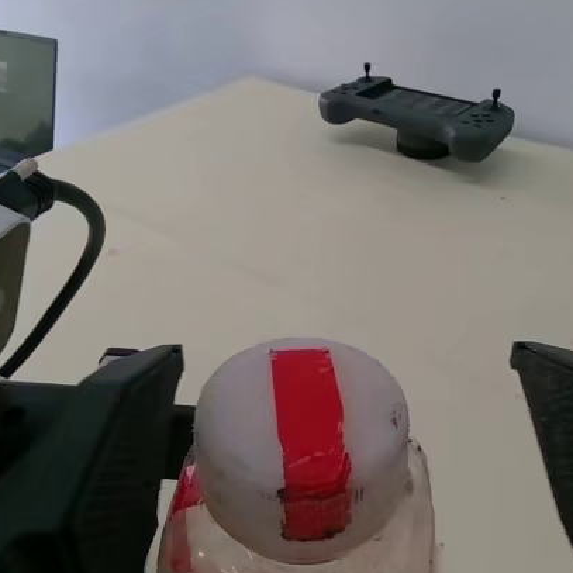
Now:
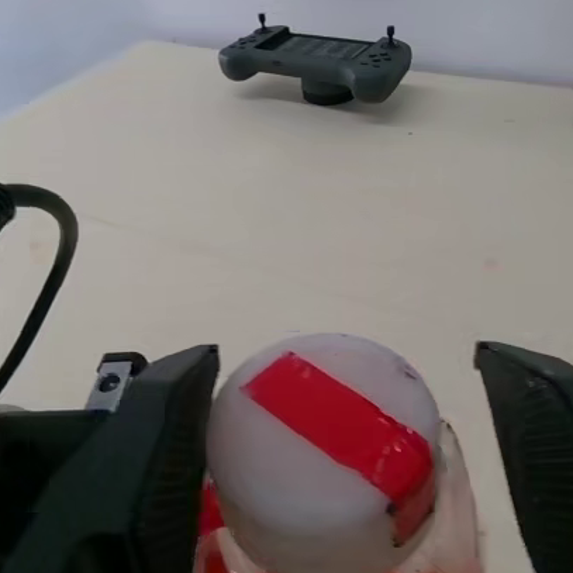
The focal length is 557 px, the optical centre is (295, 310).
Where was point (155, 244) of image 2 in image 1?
[230, 270]
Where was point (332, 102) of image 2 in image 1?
[426, 156]
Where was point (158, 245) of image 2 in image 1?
[232, 272]
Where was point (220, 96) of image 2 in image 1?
[314, 138]
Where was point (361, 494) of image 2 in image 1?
moved
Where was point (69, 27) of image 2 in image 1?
[181, 57]
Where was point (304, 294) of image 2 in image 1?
[374, 344]
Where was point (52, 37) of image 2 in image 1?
[163, 65]
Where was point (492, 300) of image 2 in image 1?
out of view
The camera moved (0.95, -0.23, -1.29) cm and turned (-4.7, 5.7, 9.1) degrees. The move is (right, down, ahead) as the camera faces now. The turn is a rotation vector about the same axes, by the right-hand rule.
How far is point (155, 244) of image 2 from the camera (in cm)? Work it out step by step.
Same point in image 1: (230, 270)
Lens distortion: small
Corrected for the turn = (230, 270) rotated by (4.7, -5.7, -9.1) degrees = (163, 238)
Parallax in x = 163 - 155 = 8 px, too small to triangulate
Depth by eye ≈ 44.3 cm
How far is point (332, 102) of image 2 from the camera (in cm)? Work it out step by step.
Same point in image 1: (426, 156)
Lens distortion: small
Corrected for the turn = (426, 156) rotated by (4.7, -5.7, -9.1) degrees = (342, 94)
Parallax in x = 342 - 332 = 10 px
Pixels from centre = 342 - 295 = 47 px
Depth = (focal length · move right - pixels from centre · move ahead) / parallax = (557 · 0.95 - 47 · (-1.29)) / 10 = (529.15 - (-60.63)) / 10 = 589.78 / 10 = 59.0 cm
